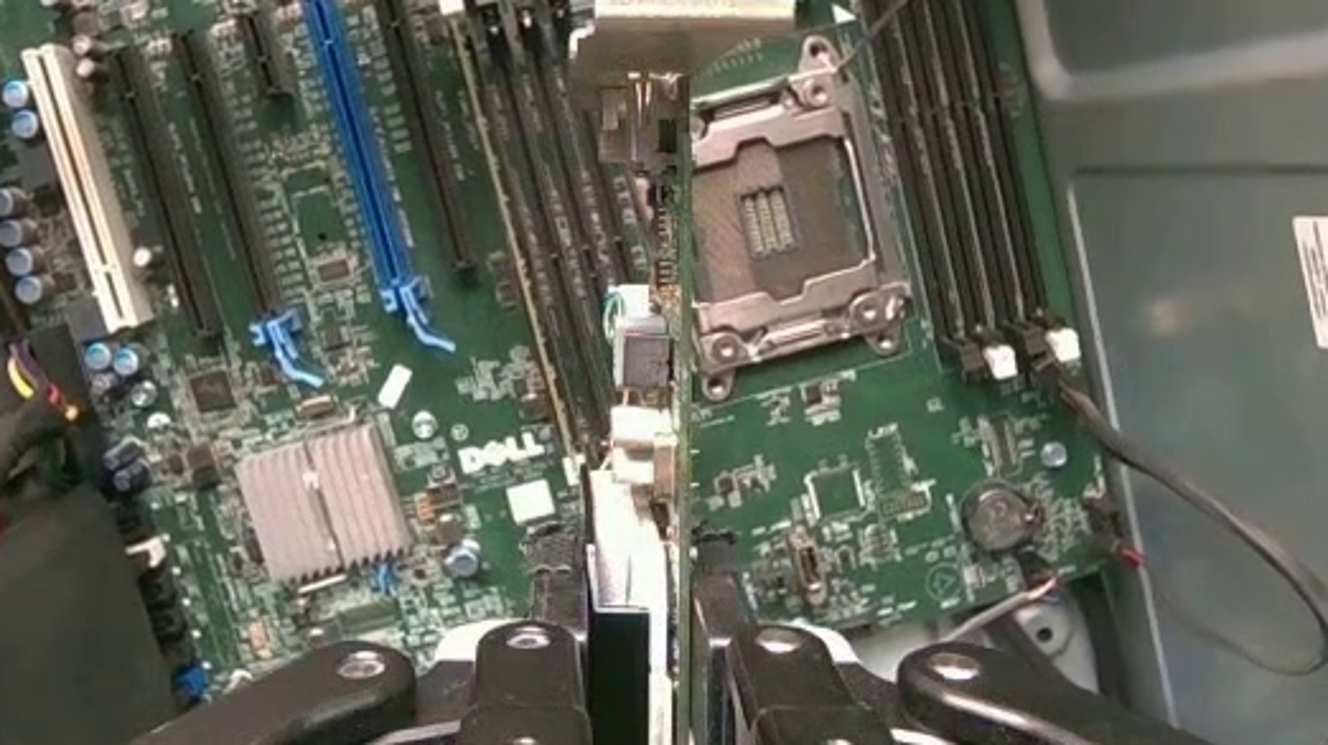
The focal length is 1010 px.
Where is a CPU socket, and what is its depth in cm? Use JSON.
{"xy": [800, 273], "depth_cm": 31.5}
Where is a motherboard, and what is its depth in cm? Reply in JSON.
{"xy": [342, 263], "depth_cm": 31.0}
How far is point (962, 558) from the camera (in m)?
0.330
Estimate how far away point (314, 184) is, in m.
0.309
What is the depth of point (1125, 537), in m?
0.325
